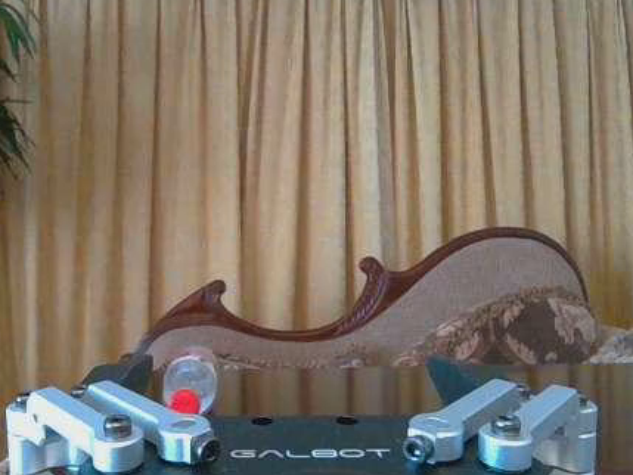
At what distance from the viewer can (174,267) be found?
2580 millimetres

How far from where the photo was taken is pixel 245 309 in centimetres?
261.2

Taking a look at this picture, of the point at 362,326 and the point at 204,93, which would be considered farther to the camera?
the point at 204,93

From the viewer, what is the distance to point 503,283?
2.129m

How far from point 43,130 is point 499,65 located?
7.023 feet

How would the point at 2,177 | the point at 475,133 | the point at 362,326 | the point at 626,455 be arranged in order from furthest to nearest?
the point at 475,133, the point at 2,177, the point at 362,326, the point at 626,455

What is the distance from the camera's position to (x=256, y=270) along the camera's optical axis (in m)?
2.650

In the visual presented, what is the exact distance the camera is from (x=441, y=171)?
9.148ft

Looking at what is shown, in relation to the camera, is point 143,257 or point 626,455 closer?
point 626,455

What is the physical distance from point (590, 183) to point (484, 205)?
53.5cm

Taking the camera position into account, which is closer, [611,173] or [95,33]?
[95,33]

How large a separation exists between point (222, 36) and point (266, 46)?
209 millimetres

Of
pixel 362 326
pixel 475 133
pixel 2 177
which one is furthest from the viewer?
pixel 475 133

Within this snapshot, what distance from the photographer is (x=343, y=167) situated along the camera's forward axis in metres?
2.667

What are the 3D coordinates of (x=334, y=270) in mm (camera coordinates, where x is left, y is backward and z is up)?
(-76, -2645, -149)

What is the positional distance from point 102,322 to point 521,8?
245.7 cm

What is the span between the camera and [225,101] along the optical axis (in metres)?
2.609

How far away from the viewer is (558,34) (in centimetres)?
288.8

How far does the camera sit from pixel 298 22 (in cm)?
267.5

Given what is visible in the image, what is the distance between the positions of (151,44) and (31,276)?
1.168 m

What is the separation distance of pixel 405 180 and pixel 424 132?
9.59 inches

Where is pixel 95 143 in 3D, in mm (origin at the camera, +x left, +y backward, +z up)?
(994, -2530, 422)

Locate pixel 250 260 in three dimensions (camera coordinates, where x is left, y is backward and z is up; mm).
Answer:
(305, -2640, -104)
